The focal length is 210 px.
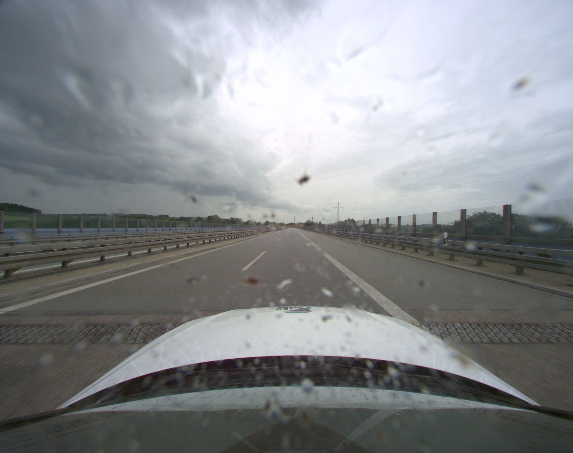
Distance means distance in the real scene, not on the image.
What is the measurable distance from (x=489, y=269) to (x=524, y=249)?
1.04 m

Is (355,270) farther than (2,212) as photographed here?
No

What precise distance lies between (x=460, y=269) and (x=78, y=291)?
11.1m

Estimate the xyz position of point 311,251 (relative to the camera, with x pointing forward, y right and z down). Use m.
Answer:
(13.14, 1.27, 1.58)

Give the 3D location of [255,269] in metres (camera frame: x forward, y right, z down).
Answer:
(7.71, -1.24, 1.57)

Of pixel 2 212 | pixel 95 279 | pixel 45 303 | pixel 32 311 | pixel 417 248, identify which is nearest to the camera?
pixel 32 311

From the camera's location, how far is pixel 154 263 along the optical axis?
910cm

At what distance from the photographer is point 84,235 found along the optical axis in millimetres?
22744

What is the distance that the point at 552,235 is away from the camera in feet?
21.6

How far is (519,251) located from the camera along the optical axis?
633cm

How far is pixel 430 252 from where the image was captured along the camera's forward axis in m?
10.4

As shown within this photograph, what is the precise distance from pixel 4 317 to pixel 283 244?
1525cm

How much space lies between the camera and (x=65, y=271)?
654 cm

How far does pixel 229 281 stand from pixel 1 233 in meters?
22.6

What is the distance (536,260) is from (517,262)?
18.0 inches

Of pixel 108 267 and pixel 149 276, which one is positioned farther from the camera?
pixel 108 267

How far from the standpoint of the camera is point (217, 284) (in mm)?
5758

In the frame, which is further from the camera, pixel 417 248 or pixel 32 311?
pixel 417 248

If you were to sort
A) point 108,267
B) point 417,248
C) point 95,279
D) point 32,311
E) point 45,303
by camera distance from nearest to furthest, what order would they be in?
point 32,311 → point 45,303 → point 95,279 → point 108,267 → point 417,248

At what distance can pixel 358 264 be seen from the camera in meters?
8.37

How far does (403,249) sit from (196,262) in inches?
445

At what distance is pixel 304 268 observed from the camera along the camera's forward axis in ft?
25.4

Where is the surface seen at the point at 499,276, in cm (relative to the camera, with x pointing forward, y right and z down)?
(608, 593, 143)
